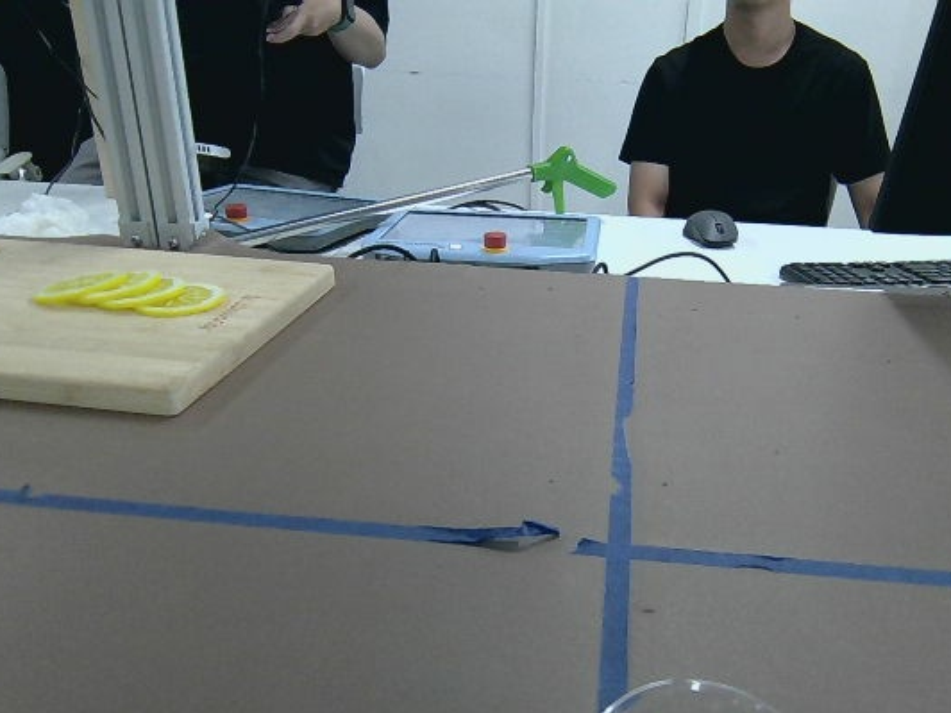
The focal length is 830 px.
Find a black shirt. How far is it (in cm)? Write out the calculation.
Location: (760, 109)
Edges: (633, 116), (881, 127)
Apparent size = √((881 - 633)² + (127 - 116)²) = 248 px
Actual size ≈ 48.9 cm
Distance = focal length × actual size / apparent size = 830 × 48.9 / 248 = 163.7 cm
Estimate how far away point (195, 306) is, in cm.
53.3
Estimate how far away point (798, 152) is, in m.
1.618
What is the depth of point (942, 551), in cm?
35.9
